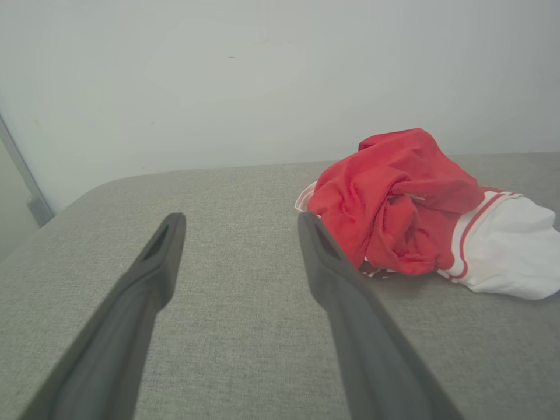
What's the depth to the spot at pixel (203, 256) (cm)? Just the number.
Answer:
28.5
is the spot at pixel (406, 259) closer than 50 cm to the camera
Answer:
yes
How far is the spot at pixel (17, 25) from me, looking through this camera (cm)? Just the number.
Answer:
51.8
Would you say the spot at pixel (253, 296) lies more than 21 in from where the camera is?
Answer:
no
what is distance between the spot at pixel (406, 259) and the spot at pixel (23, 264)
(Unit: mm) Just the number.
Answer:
412
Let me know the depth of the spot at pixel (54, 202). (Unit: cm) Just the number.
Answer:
78.6
